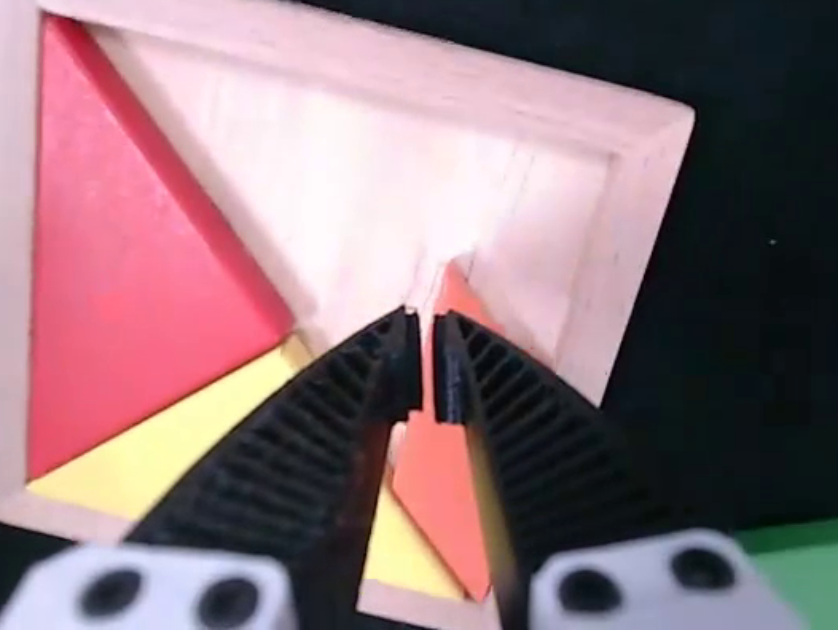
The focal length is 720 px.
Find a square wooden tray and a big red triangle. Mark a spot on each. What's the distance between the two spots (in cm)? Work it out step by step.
Square wooden tray: at (354, 42), depth ≈ 12.7 cm
Big red triangle: at (121, 249), depth ≈ 13.6 cm
Gap across the image ≈ 5.8 cm
Depth gap = 13.6 - 12.7 = 0.9 cm
Straight-line distance = √(gap across the image² + depth gap²) = √(5.8² + 0.9²) = 5.9 cm
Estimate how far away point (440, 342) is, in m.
0.125
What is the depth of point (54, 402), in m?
0.145
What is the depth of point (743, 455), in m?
0.152
